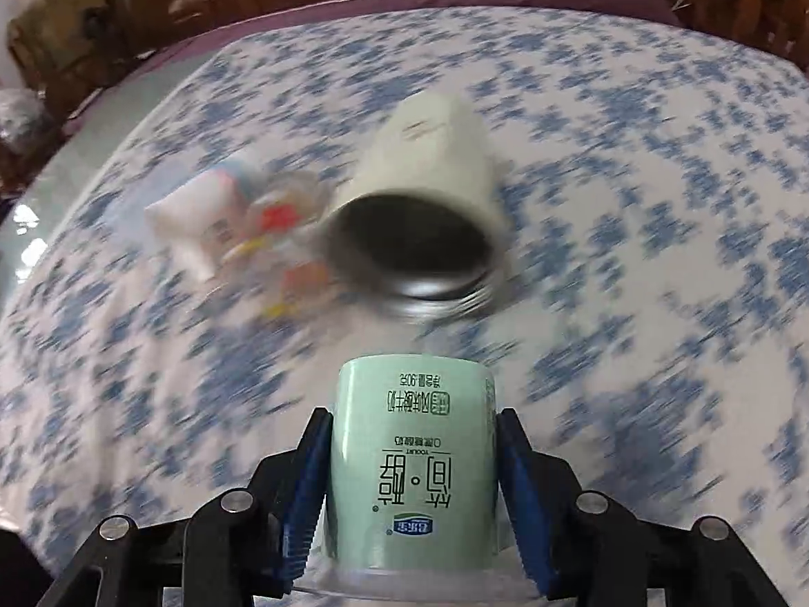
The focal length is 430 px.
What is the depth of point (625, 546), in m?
0.06
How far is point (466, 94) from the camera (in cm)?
37.7
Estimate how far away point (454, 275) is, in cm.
22.9
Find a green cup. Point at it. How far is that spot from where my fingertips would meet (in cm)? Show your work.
Where the fingertips would meet: at (417, 430), depth ≈ 12.9 cm
Green cup: at (414, 471), depth ≈ 9.4 cm
Forward = object depth − fingertip depth = 9.4 − 12.9 = -3.5 cm
Right of the fingertips ≈ -0.1 cm
Down from the fingertips ≈ 0.0 cm
Total distance = √(forward² + right² + down²) = √((-3.5)² + (-0.1)² + 0.0²) = 3.5 cm
